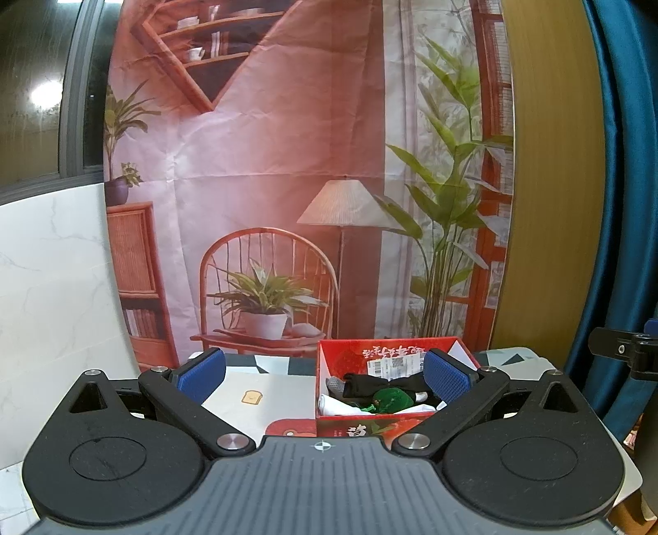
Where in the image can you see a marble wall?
[49,288]

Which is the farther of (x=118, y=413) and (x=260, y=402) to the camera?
(x=260, y=402)

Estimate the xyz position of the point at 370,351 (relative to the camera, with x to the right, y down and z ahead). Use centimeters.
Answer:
(9.4, 15.5, 61.4)

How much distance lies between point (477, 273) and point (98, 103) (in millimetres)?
1457

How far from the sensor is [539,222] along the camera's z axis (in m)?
0.705

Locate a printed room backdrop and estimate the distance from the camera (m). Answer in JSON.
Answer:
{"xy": [288, 185], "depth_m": 0.745}

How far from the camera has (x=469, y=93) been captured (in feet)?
2.104

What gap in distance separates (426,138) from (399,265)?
1.142ft

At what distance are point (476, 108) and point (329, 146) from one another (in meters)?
0.417

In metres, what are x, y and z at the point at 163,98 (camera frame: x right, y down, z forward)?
(-0.439, -0.480, 0.643)

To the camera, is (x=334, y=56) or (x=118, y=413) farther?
(x=334, y=56)

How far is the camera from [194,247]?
0.799 meters

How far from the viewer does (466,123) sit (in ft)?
2.205

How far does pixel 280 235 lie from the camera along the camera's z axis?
79.2 cm

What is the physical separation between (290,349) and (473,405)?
0.866 m

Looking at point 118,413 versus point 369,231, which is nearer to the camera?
point 118,413

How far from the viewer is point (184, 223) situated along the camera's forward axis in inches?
30.44

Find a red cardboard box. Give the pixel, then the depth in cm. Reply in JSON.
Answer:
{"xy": [358, 426], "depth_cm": 40.9}

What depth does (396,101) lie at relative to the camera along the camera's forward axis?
2.175 ft

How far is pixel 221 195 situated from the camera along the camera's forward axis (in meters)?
0.752
